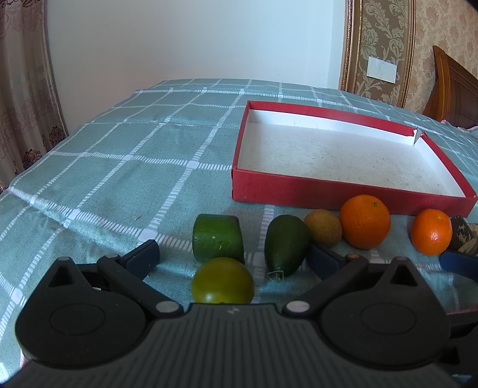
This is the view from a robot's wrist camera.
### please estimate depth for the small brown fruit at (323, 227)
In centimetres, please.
14.6 centimetres, roughly.

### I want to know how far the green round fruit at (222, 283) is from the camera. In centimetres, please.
10.4 centimetres or so.

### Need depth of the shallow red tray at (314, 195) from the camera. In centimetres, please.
Roughly 17.1 centimetres from the viewpoint.

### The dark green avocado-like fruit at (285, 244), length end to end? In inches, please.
It's 1.7 inches long.

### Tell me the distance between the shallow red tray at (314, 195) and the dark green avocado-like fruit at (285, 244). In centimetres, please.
Estimated: 5.9 centimetres.

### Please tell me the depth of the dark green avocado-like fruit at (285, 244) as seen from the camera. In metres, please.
Roughly 0.131 metres from the viewpoint.

